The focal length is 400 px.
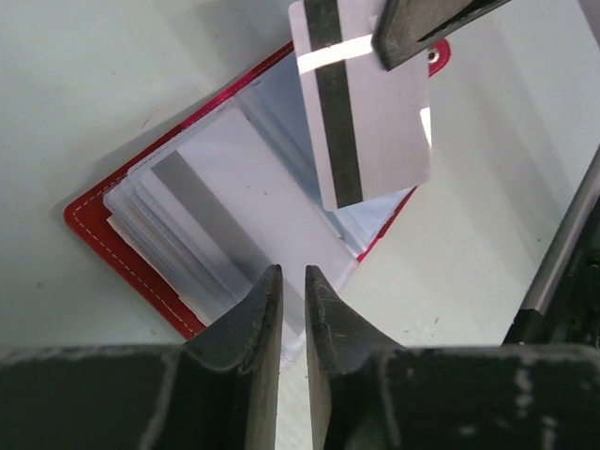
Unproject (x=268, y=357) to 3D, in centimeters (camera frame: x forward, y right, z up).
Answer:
(7.9, -0.6, -2.6)

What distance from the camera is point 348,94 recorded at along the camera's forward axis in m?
0.161

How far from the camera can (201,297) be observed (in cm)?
14.8

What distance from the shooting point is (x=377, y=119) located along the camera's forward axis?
0.555 ft

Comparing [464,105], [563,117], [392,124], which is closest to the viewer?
[392,124]

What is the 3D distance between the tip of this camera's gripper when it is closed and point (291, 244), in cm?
2.2

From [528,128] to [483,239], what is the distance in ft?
0.382

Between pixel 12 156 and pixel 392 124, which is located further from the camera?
pixel 392 124

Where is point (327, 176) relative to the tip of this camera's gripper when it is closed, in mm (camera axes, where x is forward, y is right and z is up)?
(26, 14, 39)

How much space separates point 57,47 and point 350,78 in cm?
10.9

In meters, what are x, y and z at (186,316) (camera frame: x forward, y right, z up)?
(0.149, -0.042, -0.034)

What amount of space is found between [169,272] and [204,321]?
0.076 feet

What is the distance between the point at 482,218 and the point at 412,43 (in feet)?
0.510

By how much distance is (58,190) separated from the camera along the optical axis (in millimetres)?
139

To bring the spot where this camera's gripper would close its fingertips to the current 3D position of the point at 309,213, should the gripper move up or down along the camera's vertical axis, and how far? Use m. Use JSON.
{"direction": "up", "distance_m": 0.024}

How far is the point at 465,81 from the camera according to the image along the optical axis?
0.281 m

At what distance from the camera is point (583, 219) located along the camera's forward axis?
343mm

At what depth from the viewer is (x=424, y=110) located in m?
0.173

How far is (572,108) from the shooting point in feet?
1.206

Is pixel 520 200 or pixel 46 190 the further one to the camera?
pixel 520 200

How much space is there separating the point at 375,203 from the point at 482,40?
18.7 centimetres

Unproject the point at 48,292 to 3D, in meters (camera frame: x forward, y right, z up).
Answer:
(0.133, -0.084, -0.022)

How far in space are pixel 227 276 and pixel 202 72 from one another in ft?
0.296

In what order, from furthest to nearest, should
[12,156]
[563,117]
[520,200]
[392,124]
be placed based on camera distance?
1. [563,117]
2. [520,200]
3. [392,124]
4. [12,156]

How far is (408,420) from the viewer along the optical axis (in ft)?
0.100

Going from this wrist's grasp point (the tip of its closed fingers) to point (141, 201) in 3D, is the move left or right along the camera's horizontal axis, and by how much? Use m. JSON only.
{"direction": "left", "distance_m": 0.052}

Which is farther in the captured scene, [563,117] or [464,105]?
[563,117]
